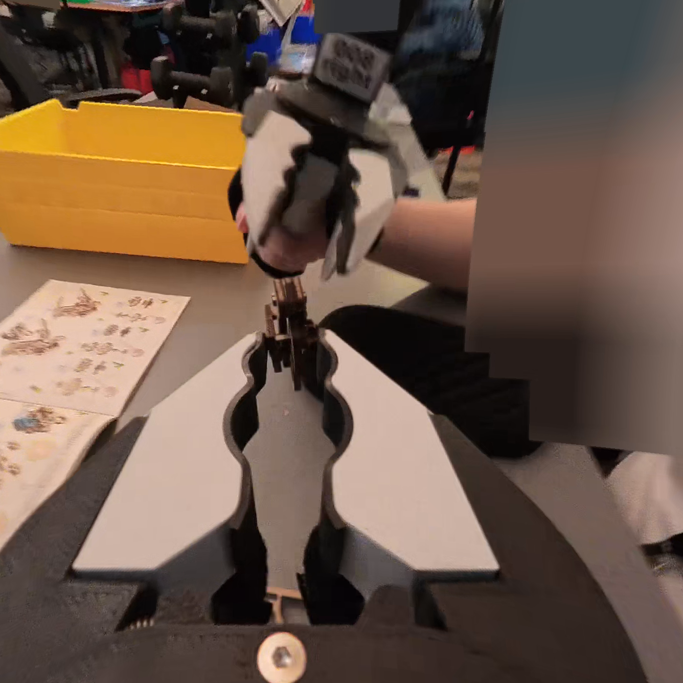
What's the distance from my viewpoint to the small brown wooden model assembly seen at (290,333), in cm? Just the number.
14.2
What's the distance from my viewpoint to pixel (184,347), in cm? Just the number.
33.3
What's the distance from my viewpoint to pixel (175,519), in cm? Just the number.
6.6
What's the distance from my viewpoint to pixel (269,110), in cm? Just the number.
22.9
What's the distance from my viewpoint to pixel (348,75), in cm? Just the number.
26.7
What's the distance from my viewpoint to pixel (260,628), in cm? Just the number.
4.9
